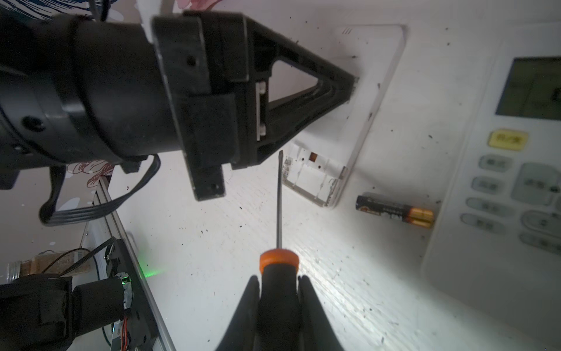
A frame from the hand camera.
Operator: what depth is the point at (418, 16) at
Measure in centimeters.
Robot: 13.3 cm
